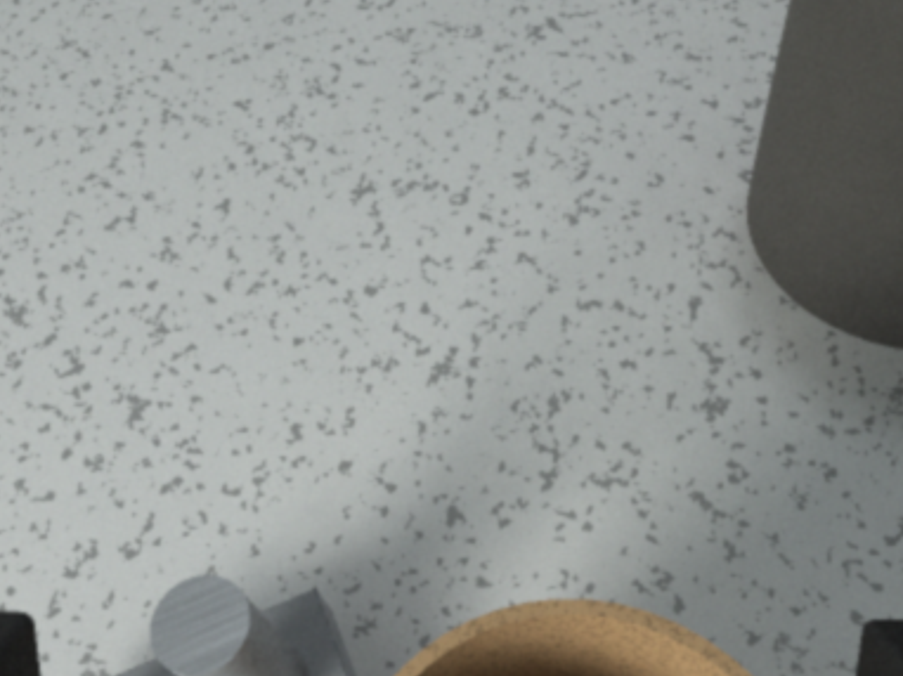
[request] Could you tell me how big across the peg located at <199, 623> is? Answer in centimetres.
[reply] about 1.9cm
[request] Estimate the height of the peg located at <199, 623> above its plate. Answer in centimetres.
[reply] about 4.8cm
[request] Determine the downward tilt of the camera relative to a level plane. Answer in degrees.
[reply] about 57 deg
